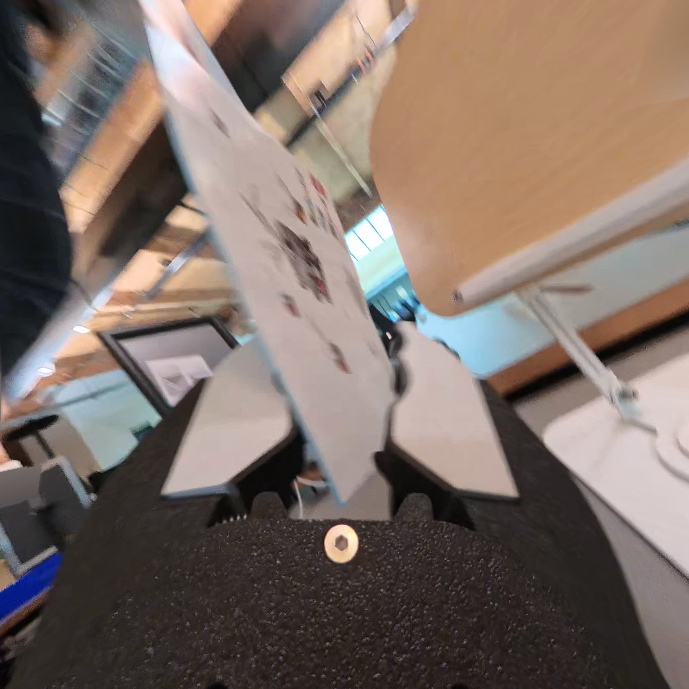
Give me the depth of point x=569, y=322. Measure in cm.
38.4 cm
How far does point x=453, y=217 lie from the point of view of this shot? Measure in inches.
9.8 in
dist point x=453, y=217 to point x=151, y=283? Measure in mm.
5411 mm
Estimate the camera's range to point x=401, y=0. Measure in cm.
272.3 cm
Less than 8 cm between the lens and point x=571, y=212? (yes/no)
no
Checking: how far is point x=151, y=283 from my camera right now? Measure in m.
4.573 m
